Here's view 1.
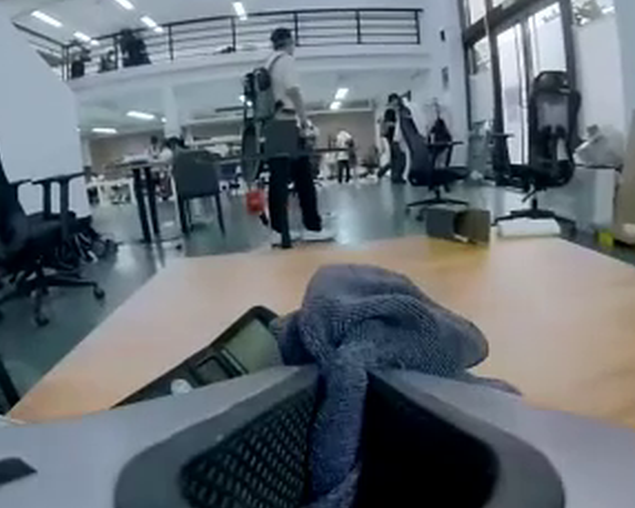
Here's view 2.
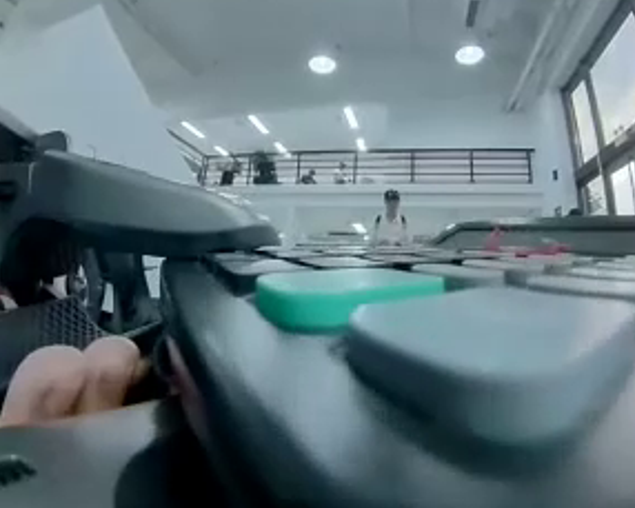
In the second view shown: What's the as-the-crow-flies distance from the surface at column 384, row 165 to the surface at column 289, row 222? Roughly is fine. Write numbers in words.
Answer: two hundred forty-three centimetres
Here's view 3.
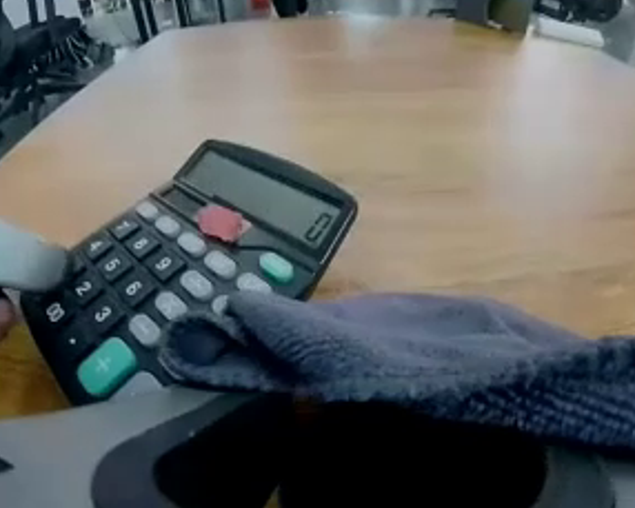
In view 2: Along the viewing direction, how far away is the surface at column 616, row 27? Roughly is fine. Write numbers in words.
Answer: two hundred eighty-eight centimetres
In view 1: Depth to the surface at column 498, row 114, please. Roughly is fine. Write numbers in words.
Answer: four hundred fourteen centimetres
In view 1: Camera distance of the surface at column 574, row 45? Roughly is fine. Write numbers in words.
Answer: two hundred forty-eight centimetres
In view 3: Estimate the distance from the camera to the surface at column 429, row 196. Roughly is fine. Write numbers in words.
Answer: twenty-two centimetres
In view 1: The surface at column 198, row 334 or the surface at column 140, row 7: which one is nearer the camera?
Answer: the surface at column 198, row 334
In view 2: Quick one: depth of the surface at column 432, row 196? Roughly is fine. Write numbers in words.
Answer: six hundred twenty-seven centimetres
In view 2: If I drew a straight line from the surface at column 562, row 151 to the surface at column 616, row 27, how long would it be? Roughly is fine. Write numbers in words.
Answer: two hundred thirty centimetres
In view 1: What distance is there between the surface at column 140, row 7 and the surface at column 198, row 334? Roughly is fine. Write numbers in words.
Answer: seven hundred seventy-two centimetres
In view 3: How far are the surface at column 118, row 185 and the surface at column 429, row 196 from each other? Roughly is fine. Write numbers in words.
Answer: twenty-four centimetres
